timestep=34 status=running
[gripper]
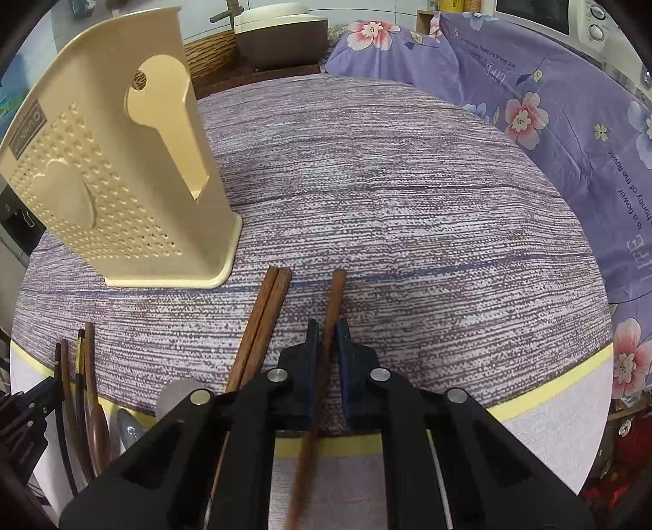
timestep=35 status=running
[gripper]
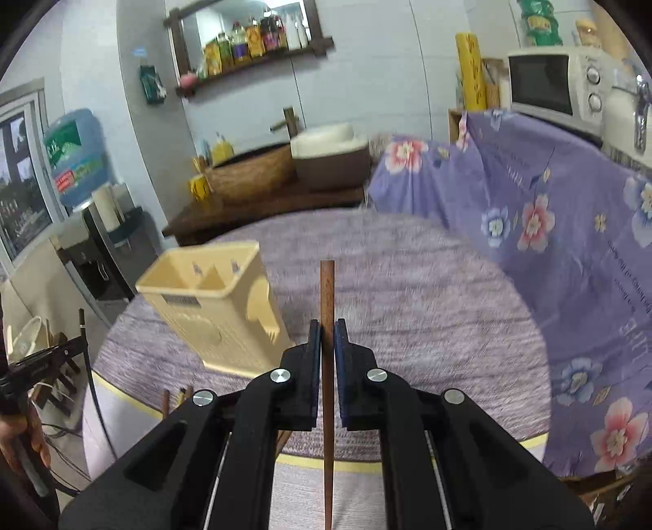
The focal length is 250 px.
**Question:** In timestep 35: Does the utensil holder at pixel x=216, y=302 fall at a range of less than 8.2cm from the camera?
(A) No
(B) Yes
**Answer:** (A)

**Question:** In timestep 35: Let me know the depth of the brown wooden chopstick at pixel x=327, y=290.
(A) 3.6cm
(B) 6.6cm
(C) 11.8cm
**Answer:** (C)

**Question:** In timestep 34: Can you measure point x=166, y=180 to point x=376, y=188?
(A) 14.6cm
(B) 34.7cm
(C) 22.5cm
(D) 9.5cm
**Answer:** (A)

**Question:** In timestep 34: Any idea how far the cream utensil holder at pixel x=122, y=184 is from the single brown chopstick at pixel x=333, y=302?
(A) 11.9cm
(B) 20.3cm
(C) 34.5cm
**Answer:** (A)

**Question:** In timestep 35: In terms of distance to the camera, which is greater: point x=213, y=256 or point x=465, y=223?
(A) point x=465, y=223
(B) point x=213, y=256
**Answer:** (A)

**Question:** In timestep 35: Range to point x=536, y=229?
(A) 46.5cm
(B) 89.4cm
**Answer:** (A)

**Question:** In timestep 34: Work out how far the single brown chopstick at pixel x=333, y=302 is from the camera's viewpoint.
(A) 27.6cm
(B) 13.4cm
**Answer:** (B)

